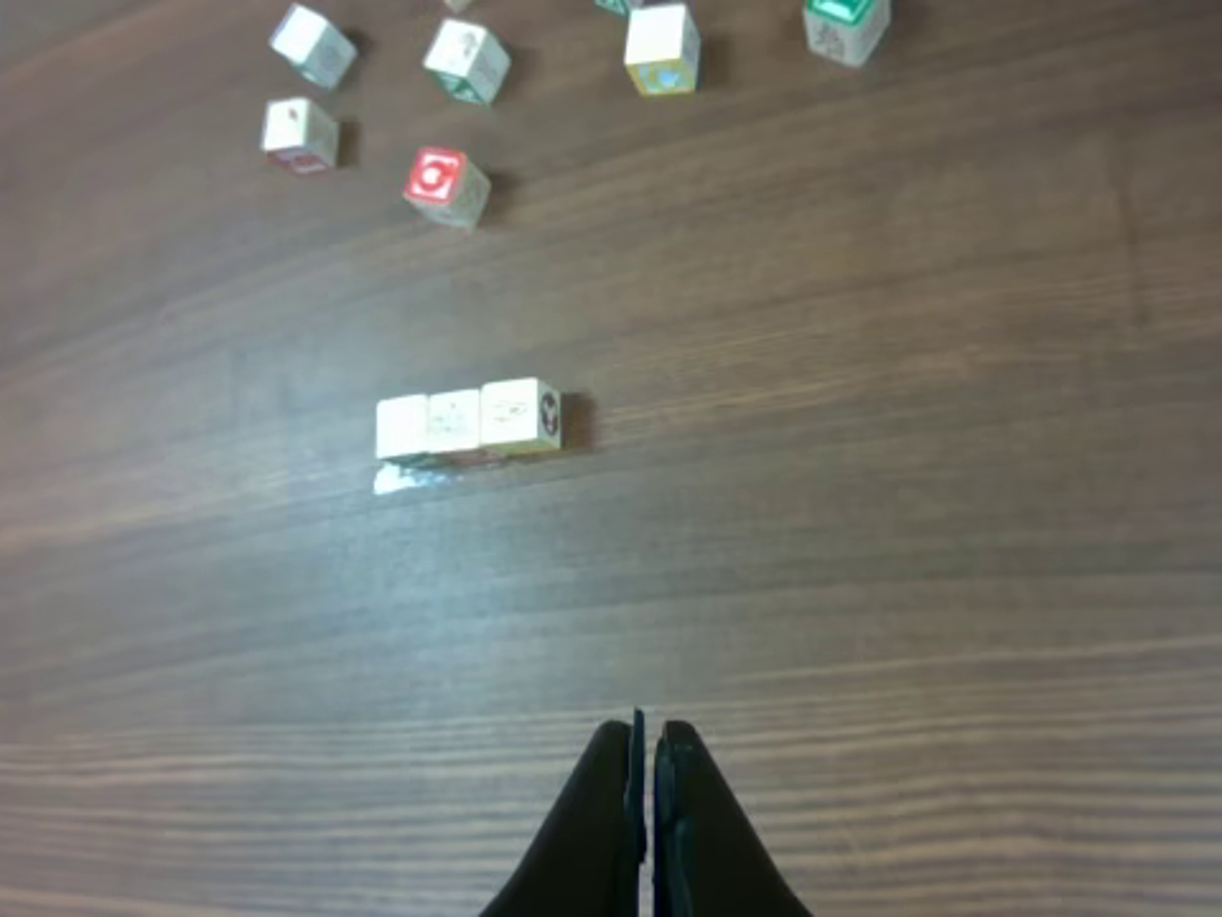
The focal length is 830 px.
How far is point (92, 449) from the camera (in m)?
0.523
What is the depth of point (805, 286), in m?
0.395
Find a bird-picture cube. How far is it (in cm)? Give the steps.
Pixel: (663, 36)
Opposite edges: (627, 49), (698, 49)
Size in pixels = 698 - 627 = 71 px
True size ≈ 3.6 cm
Depth = focal length · true size / size in pixels = 830 · 3.6 / 71 = 42.1 cm
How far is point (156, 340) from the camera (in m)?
0.523
